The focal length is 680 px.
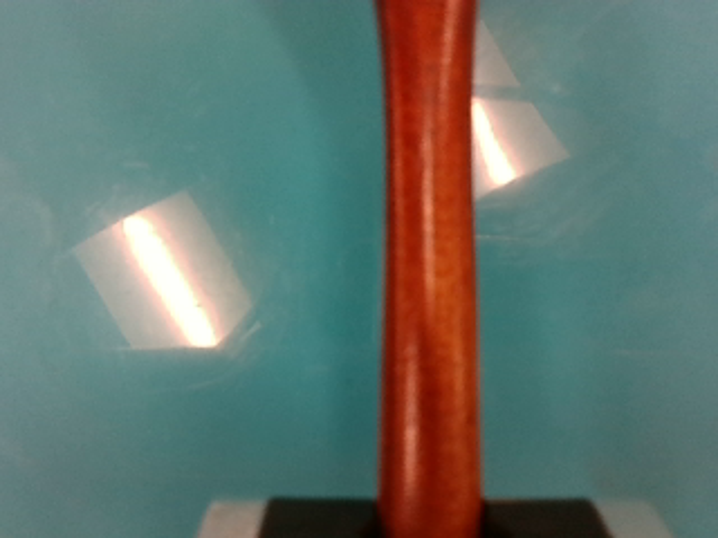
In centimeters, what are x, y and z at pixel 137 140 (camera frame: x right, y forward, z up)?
(-3.4, 10.2, 1.9)

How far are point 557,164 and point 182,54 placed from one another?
0.058 m

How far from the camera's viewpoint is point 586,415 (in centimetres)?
10.3

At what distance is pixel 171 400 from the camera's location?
0.334 ft

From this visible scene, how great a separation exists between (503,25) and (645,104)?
2.4 cm

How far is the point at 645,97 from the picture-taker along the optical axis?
104mm

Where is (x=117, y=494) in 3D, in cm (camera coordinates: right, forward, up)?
(-3.7, 10.1, -3.3)

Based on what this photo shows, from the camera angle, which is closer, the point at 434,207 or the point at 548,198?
the point at 434,207

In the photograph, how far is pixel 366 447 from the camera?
0.102m

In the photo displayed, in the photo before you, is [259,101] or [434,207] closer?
[434,207]

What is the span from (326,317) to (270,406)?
0.051ft

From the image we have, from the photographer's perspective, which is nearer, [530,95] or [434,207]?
[434,207]

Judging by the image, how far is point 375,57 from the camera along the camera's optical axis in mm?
104

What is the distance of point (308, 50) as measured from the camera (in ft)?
0.339

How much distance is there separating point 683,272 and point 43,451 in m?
0.098

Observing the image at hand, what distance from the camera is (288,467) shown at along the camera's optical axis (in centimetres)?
10.2

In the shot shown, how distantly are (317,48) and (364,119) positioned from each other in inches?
0.51

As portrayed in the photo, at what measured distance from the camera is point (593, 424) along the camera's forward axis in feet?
0.337

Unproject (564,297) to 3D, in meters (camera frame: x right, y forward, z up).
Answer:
(0.029, 0.103, -0.004)

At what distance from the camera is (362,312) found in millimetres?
102
